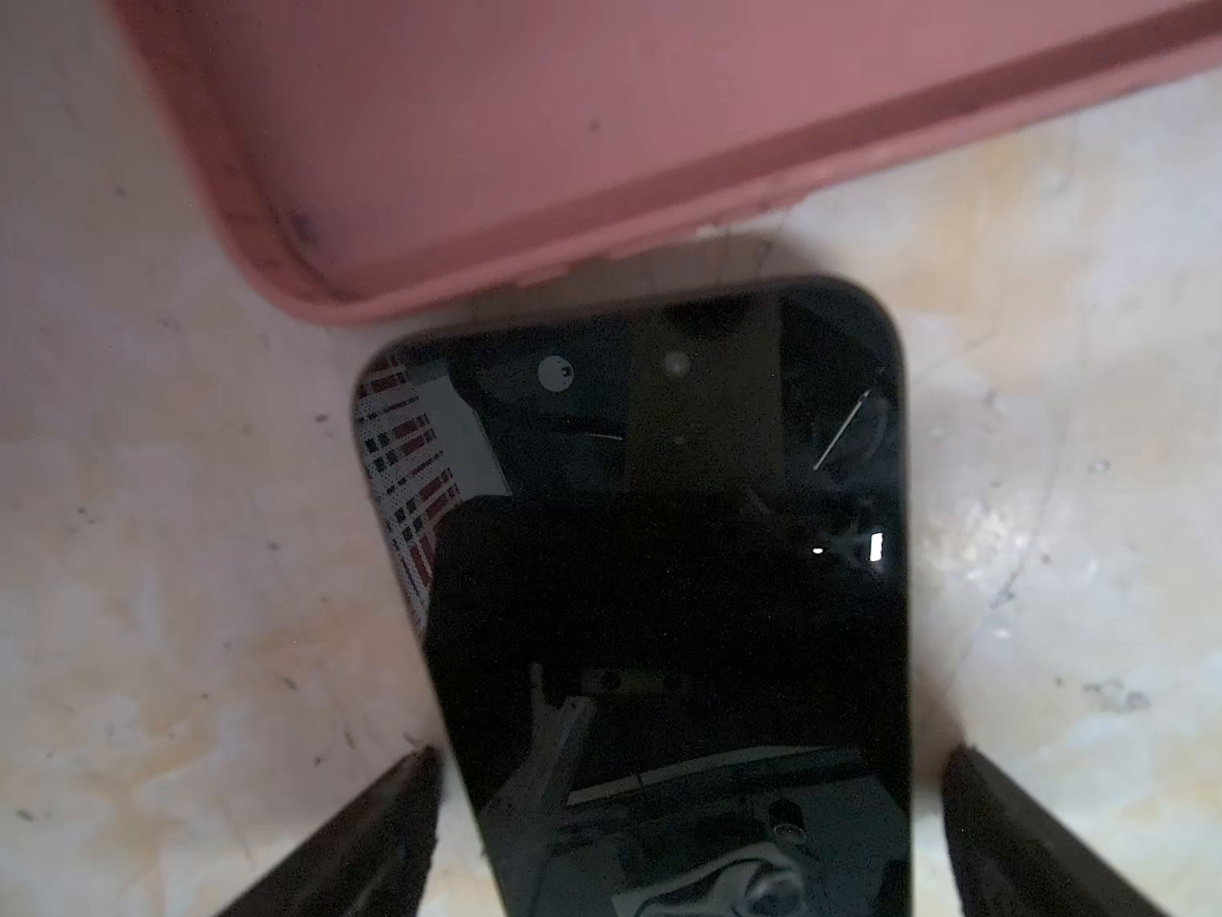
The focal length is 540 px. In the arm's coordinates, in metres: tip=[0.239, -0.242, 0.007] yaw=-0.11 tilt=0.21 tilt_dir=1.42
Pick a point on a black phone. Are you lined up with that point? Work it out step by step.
Black phone: at (661, 584)
Going straight down, the gripper lands at: (686, 790)
Error right in the picture ~ -0.003 m
Error up in the picture ~ 0.038 m
Picture right, in the arm's axes = (cos(yaw), sin(yaw)) = (cos(-0.11), sin(-0.11)) = (0.994, -0.110)
Picture up, in the arm's axes = (-sin(yaw), cos(yaw)) = (0.110, 0.994)
Move = error right * picture right + error up * picture up = -0.003 * (0.994, -0.110) + 0.038 * (0.110, 0.994) = (0.001, 0.038) m
Target = tip + move = (0.239, -0.242) + (0.001, 0.038) = (0.240, -0.204) m
Distance to move = sqrt(0.001**2 + 0.038**2) = 0.038 m
Lined up (within 0.02 m)? 0.038 >= 0.02, so no
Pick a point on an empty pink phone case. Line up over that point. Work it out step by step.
Empty pink phone case: at (534, 125)
Going straight down, the gripper lands at: (686, 790)
Error right in the picture ~ -0.019 m
Error up in the picture ~ 0.096 m
Picture right, in the arm's axes = (cos(yaw), sin(yaw)) = (cos(-0.11), sin(-0.11)) = (0.994, -0.110)
Picture up, in the arm's axes = (-sin(yaw), cos(yaw)) = (0.110, 0.994)
Move = error right * picture right + error up * picture up = -0.019 * (0.994, -0.110) + 0.096 * (0.110, 0.994) = (-0.008, 0.098) m
Target = tip + move = (0.239, -0.242) + (-0.008, 0.098) = (0.231, -0.144) m
Distance to move = sqrt((-0.008)**2 + 0.098**2) = 0.098 m
Lined up before moving (within 0.02 m)? 0.098 >= 0.02, so no
